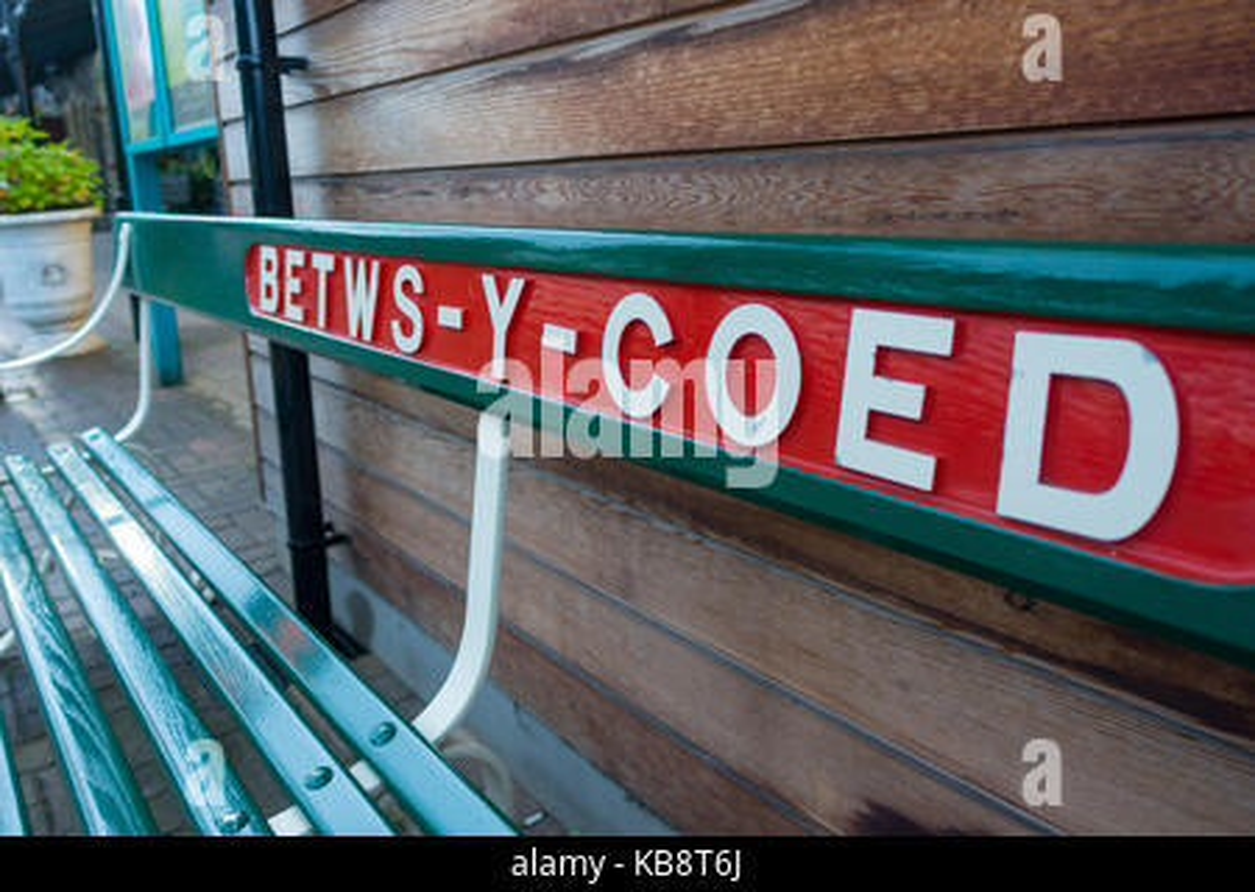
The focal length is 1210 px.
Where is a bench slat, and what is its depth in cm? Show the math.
Pixel: (310, 664)
Edges: (87, 436), (478, 832)
Size in pixels = √((478 - 87)² + (832 - 436)²) = 557 px
Physical size ≈ 43.2 cm
Distance from the camera = focal length × physical size / size in pixels = 1210 × 43.2 / 557 = 93.8 cm
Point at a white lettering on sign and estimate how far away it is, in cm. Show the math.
Pixel: (815, 388)
Edges: (246, 280), (1242, 480)
Size in pixels = √((1242 - 246)² + (480 - 280)²) = 1016 px
Physical size ≈ 63.6 cm
Distance from the camera = focal length × physical size / size in pixels = 1210 × 63.6 / 1016 = 75.7 cm
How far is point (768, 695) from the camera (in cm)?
108.7
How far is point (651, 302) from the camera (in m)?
0.847
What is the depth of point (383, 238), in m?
1.072
